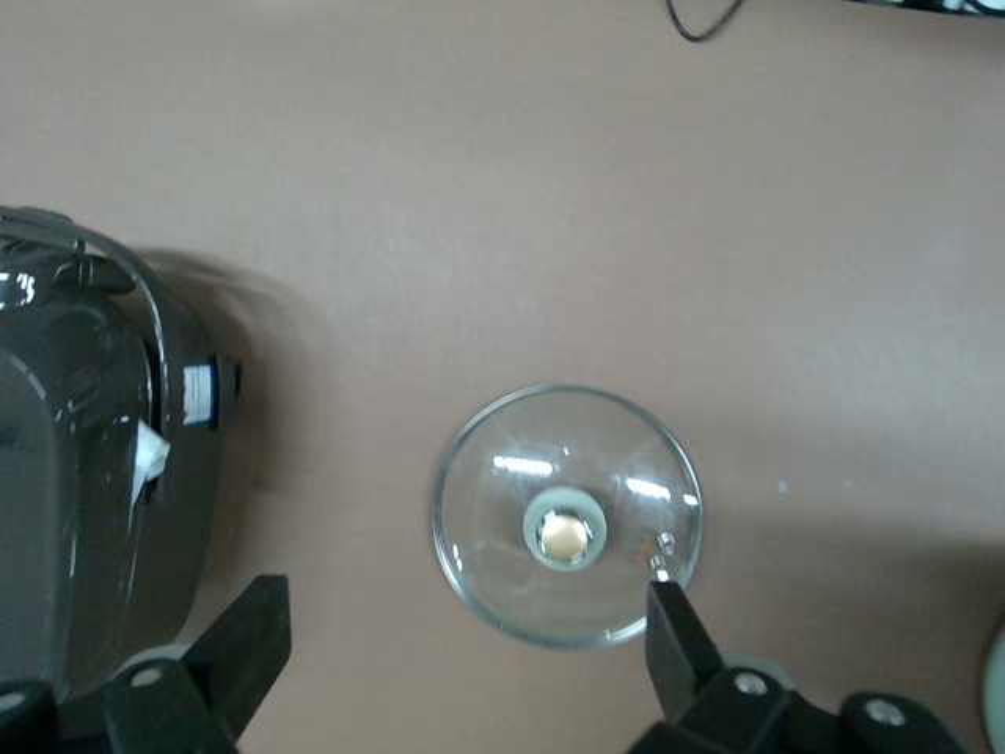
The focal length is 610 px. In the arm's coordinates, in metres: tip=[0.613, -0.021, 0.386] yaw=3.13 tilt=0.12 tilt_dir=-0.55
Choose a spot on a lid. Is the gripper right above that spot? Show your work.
Lid: at (567, 498)
Where the gripper would land: (540, 440)
Offset right in the picture: about 0.024 m
Offset up in the picture: about -0.045 m
Picture right, in the arm's axes = (cos(yaw), sin(yaw)) = (cos(3.13), sin(3.13)) = (-1.000, 0.012)
Picture up, in the arm's axes = (-sin(yaw), cos(yaw)) = (-0.012, -1.000)
Move = offset right * picture right + offset up * picture up = 0.024 * (-1.000, 0.012) + (-0.045) * (-0.012, -1.000) = (-0.023, 0.045) m
Goal = tip + move = (0.613, -0.021) + (-0.023, 0.045) = (0.590, 0.024) m
Length of the move = sqrt((-0.023)^2 + 0.045^2) = 0.051 m
Lined up (within 0.02 m)? 0.051 >= 0.02, so no
